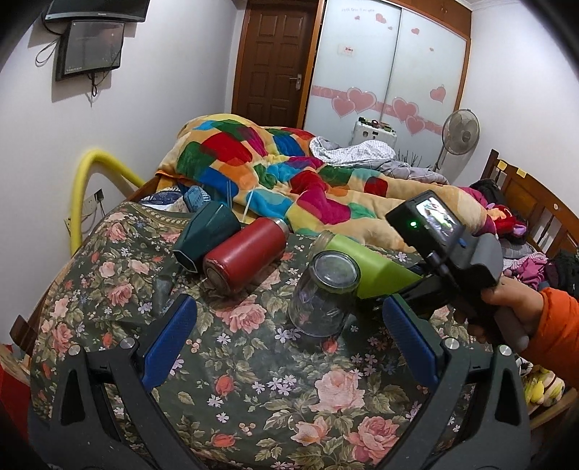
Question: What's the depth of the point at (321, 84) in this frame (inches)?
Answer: The depth is 67.0 in.

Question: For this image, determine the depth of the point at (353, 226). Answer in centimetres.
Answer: Somewhere near 54.0 cm.

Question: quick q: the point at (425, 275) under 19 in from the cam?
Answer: yes

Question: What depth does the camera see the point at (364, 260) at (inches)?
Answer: 10.2 in or so.

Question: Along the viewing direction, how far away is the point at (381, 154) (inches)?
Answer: 34.7 in or so.

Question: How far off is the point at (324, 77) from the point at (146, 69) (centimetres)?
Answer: The distance is about 150.1 cm.

